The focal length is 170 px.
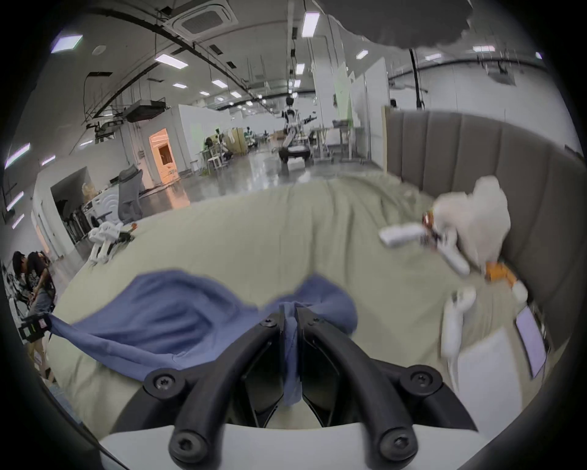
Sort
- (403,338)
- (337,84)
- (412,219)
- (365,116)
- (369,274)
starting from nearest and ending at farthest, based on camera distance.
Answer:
(403,338) → (369,274) → (412,219) → (365,116) → (337,84)

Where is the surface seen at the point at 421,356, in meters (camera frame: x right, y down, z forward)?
(0.181, 0.173, 0.163)

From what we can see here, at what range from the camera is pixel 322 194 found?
67.3 cm

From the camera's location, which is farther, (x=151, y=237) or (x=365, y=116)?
(x=365, y=116)

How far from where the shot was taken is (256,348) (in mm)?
65

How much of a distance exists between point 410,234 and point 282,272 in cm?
32.1

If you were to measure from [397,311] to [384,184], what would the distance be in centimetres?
59.8

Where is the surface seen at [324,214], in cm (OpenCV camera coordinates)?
(9.6, -6.7, 54.0)

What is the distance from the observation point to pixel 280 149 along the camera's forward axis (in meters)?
3.63

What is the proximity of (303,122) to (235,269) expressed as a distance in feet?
12.45

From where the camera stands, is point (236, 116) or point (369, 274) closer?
point (369, 274)

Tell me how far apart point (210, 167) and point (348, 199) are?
5751 mm

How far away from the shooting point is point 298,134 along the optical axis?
3.62 m

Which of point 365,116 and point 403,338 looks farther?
point 365,116

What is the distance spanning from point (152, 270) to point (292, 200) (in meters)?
0.56

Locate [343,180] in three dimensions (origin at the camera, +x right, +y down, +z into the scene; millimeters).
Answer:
(237, -265, 785)

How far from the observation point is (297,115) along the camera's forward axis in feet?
10.46

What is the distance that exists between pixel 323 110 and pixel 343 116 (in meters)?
1.82

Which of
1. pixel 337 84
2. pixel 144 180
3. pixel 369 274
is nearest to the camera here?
pixel 369 274

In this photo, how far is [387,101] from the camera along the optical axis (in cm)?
161.2

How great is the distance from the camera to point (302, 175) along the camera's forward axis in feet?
8.97

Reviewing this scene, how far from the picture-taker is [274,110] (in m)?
5.53

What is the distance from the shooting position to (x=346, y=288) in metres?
0.30
